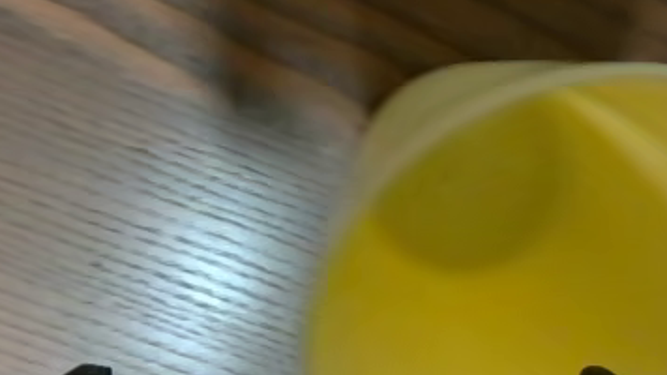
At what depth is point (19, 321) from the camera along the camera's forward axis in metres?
0.170

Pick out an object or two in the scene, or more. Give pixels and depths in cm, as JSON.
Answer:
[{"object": "yellow cup", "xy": [609, 278], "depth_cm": 12.5}]

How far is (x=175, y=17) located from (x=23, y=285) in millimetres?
85

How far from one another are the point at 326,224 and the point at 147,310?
0.185 feet

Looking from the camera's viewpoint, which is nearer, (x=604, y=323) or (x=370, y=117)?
(x=604, y=323)

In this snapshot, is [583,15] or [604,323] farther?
[583,15]

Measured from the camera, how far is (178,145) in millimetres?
155

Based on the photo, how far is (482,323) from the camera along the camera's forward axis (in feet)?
0.448

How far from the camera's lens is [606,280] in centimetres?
12.6

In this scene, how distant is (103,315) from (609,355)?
12.9 centimetres

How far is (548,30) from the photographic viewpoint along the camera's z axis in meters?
0.148

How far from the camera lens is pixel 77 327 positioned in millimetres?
171

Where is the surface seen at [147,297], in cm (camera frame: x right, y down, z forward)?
(-5.2, 3.0, 16.8)

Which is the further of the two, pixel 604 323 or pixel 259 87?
pixel 259 87

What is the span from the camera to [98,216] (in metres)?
0.161

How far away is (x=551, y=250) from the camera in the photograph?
0.145 metres

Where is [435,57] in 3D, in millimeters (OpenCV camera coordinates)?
(25, -32, 150)

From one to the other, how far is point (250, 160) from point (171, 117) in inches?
0.88
